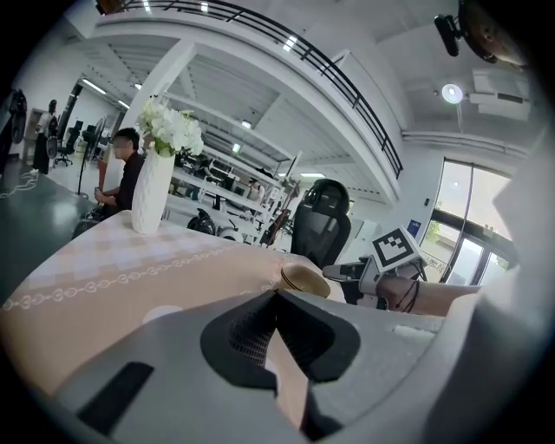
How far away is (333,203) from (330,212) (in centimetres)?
9.6

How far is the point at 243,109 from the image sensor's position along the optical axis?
7.952 ft

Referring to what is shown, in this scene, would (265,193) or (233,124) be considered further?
(265,193)

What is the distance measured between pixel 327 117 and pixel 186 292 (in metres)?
2.29

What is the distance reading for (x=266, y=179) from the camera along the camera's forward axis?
1655 mm

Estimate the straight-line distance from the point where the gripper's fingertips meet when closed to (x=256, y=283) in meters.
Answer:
0.19

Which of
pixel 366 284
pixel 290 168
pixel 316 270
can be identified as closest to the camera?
pixel 366 284

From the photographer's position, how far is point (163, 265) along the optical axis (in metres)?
0.19

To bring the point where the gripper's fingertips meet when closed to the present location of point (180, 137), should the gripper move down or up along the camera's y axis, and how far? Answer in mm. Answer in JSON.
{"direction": "up", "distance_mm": 205}

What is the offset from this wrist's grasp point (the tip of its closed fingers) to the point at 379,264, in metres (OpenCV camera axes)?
(0.152, 0.009, 0.056)

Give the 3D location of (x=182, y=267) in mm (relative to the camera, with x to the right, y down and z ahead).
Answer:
(-176, 83, 212)

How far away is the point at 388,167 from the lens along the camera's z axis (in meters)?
2.22

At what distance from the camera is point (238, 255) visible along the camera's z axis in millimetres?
357

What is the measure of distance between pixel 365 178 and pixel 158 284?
4.05 metres

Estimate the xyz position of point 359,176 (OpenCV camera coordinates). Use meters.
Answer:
(2.285, -1.289, 3.106)

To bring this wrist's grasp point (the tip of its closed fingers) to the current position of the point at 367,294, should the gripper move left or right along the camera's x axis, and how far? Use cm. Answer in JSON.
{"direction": "right", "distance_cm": 14.1}

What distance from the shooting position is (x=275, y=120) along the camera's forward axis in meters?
2.43

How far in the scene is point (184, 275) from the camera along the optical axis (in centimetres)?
19.8

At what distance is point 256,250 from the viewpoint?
441mm

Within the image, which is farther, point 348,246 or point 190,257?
point 348,246

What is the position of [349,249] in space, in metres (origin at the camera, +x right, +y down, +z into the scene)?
(2.155, 0.742, 3.469)

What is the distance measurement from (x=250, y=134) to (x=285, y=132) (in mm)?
1780

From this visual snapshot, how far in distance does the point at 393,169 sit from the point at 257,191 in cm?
372.9

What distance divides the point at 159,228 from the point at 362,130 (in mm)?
2712

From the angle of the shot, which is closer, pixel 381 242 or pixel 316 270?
pixel 381 242

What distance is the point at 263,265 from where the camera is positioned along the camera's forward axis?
364mm

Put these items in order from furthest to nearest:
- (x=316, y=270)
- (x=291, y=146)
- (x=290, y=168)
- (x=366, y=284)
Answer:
(x=291, y=146), (x=290, y=168), (x=316, y=270), (x=366, y=284)
